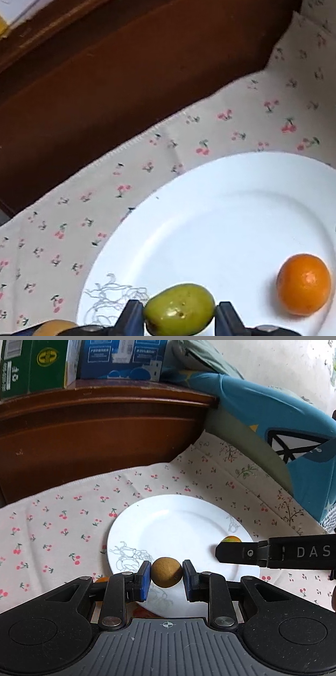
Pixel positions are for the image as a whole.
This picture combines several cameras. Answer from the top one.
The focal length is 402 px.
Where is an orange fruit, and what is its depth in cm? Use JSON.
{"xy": [305, 284], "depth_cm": 18.5}
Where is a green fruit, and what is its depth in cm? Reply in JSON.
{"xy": [178, 310], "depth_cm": 14.2}
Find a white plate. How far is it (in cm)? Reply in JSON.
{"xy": [236, 204], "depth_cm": 27.7}
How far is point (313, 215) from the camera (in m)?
0.23
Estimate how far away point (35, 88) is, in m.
0.38
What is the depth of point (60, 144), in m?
0.43
